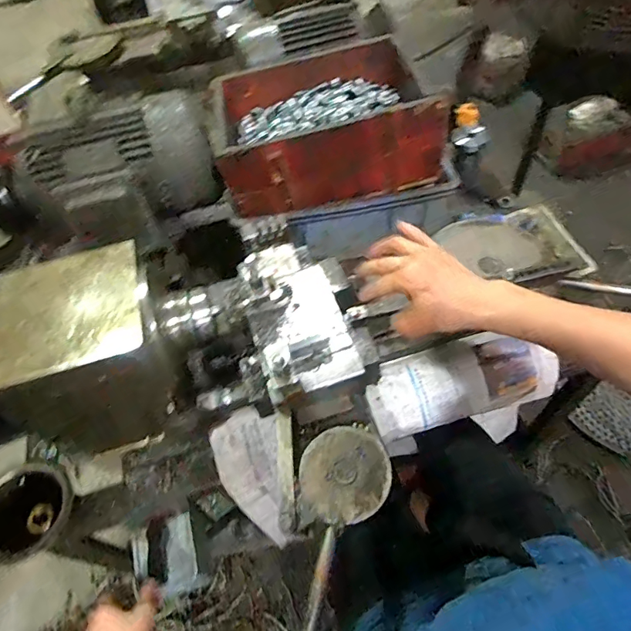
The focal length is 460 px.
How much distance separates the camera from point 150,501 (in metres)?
0.69

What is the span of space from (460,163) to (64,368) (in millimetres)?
852

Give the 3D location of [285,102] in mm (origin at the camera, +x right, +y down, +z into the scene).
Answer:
(-57, -400, 866)

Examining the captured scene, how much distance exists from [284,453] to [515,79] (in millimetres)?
2589

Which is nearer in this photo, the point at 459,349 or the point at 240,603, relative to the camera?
the point at 459,349

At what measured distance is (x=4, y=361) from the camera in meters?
0.48

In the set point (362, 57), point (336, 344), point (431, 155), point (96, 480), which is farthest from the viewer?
point (362, 57)

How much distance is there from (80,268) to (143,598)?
41.3 cm

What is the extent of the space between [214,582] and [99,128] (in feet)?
3.71

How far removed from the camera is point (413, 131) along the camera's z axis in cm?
71.3

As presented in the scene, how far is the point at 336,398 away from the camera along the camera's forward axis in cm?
55.7

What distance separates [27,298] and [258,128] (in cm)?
50.8

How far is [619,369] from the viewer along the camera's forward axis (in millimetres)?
402

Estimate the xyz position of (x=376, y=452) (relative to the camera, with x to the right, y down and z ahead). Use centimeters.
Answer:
(6.8, 15.2, 51.1)

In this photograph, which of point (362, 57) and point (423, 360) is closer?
point (423, 360)

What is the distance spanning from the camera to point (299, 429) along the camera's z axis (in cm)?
54.9

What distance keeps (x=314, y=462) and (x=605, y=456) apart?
48.80 inches

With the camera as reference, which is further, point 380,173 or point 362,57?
point 362,57

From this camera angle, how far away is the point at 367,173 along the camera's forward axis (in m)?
0.78

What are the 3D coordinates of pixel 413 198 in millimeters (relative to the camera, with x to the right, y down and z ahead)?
(176, -209, 823)

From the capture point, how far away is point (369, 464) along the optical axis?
1.655ft

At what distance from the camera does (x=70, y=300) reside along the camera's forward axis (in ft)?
1.70

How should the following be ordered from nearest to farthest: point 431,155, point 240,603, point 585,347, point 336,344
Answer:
point 585,347 → point 336,344 → point 431,155 → point 240,603
